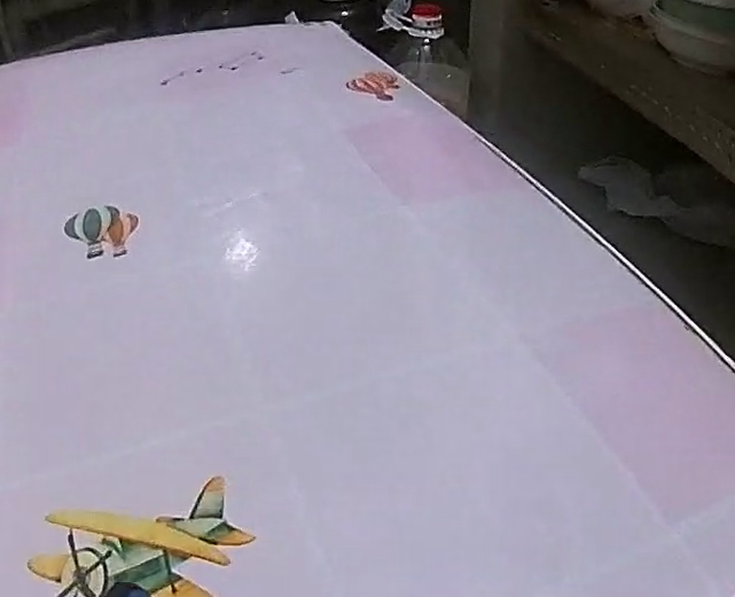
Need depth of the spot at (614, 353) from the camera.
1: 25.9 centimeters
2: 12.4 centimeters
=> 1: 25.9 centimeters
Say the depth of the spot at (51, 9).
1: 150.5 centimeters
2: 225.2 centimeters
=> 1: 150.5 centimeters
Can you see whether the spot at (362, 317) or the spot at (416, 480) is farther from the camera?
1: the spot at (362, 317)
2: the spot at (416, 480)
=> 1: the spot at (362, 317)
what depth is the spot at (497, 70) at
1: 117.7 centimeters
2: 77.4 centimeters
=> 1: 117.7 centimeters
The spot at (184, 30): more than 300 centimeters from the lens or not?
1: No
2: Yes
=> 1: No
Is the spot at (695, 225) nearer than 210 centimeters to the camera or not?
1: Yes
2: No
=> 1: Yes
Find the real distance, not the image one, between the spot at (362, 317) and the spot at (416, 480).
1: 8.3 centimeters
2: 13.5 centimeters
=> 1: 8.3 centimeters
